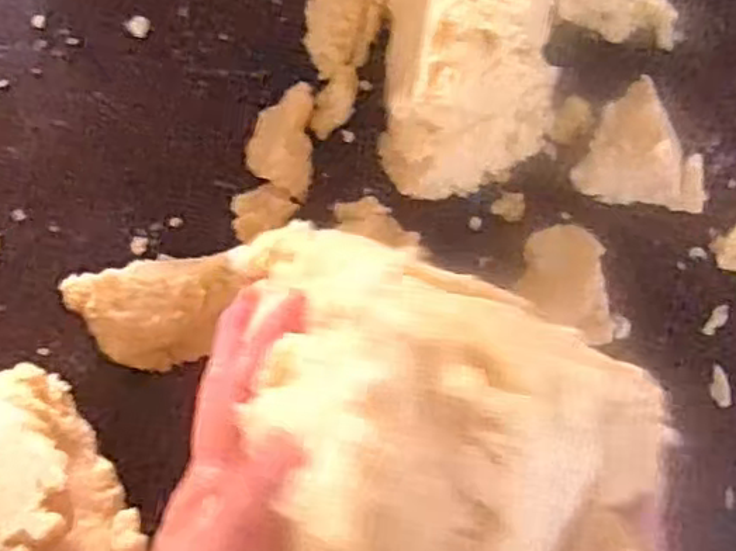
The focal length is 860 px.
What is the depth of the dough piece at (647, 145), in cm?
46.4
